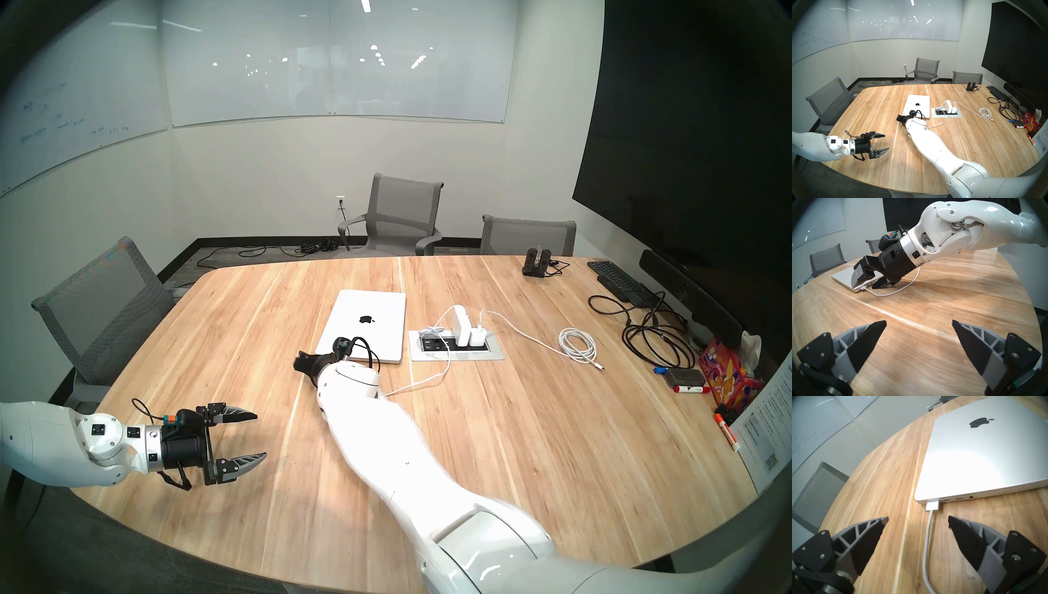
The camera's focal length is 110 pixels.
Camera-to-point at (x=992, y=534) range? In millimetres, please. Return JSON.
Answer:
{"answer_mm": 69}
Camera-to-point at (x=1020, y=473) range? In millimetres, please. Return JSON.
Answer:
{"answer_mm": 88}
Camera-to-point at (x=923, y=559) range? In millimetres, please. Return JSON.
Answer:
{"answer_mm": 109}
